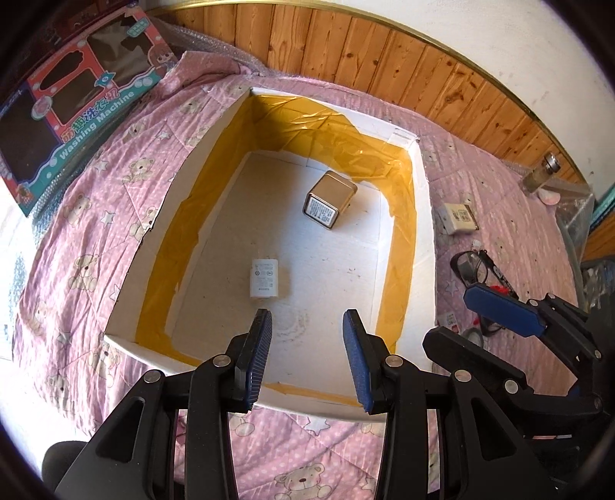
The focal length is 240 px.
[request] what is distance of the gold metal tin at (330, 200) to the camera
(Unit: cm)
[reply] Its depth is about 27.4 centimeters.
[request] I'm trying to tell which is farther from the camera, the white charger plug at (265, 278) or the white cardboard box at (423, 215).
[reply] The white charger plug lies farther out.
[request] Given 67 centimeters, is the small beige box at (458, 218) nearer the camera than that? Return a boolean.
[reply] True
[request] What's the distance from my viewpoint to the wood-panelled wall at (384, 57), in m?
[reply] The wood-panelled wall at (384, 57) sits about 0.401 meters away.
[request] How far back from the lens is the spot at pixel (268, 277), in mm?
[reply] It's roughly 249 millimeters from the lens.
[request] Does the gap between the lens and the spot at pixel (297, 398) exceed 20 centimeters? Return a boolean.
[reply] False
